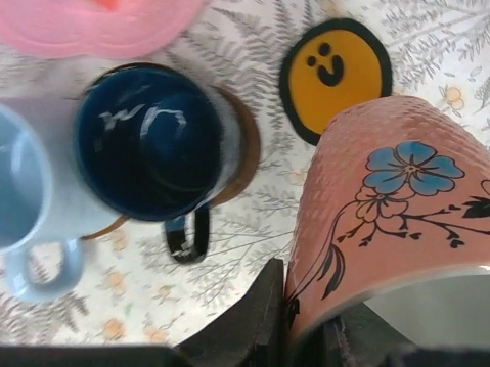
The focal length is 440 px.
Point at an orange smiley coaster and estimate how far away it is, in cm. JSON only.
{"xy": [337, 72], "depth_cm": 31.8}
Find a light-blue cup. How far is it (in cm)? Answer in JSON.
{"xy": [8, 197], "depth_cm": 30.1}
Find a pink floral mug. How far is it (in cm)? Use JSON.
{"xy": [431, 241], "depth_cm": 9.0}
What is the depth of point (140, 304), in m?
0.36
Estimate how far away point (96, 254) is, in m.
0.36
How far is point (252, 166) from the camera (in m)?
0.33
